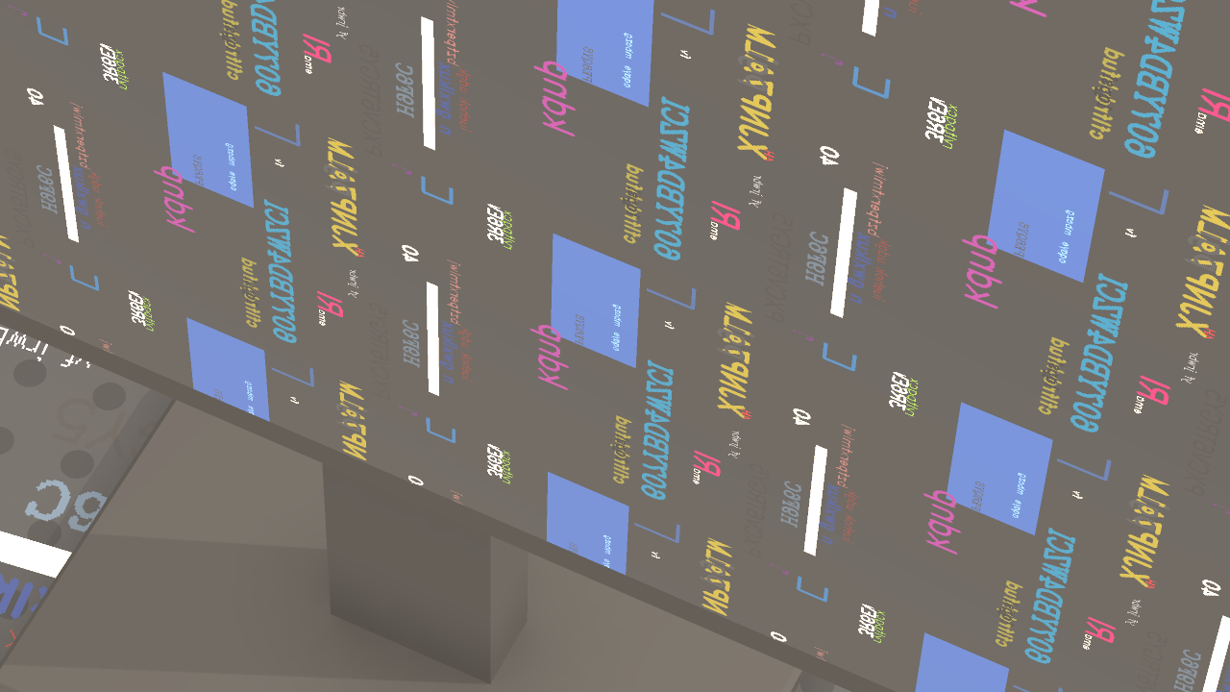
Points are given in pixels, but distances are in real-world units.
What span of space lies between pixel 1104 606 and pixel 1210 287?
0.15 meters

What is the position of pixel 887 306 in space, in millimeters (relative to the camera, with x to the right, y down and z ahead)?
(67, -10, 1105)

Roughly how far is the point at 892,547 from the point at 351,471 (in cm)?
18.2

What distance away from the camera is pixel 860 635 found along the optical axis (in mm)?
1234

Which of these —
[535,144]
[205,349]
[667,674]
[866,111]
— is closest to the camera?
[866,111]

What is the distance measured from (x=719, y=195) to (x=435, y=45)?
7.9cm

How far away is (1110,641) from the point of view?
3.862 feet

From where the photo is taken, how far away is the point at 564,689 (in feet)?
4.52

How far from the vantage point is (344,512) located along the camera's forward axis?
133.6cm

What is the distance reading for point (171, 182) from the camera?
121.5 centimetres

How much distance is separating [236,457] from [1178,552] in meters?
0.39

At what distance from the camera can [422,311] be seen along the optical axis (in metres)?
1.21

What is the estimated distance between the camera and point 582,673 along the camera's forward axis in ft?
4.53

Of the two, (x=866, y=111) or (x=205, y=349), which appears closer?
(x=866, y=111)

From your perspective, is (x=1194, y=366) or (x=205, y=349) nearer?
(x=1194, y=366)

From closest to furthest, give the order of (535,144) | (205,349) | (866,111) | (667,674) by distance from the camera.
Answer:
(866,111) < (535,144) < (205,349) < (667,674)

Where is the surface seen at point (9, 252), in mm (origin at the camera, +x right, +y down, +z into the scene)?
(-172, -27, 1286)

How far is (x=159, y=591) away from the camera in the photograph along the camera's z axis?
1394 millimetres

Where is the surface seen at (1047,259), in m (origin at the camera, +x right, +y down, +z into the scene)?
(0.101, -0.020, 1.060)

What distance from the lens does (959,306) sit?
1091 millimetres

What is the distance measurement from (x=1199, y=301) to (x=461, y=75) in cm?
19.4

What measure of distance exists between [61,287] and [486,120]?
0.21 m

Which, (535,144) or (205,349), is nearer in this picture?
(535,144)
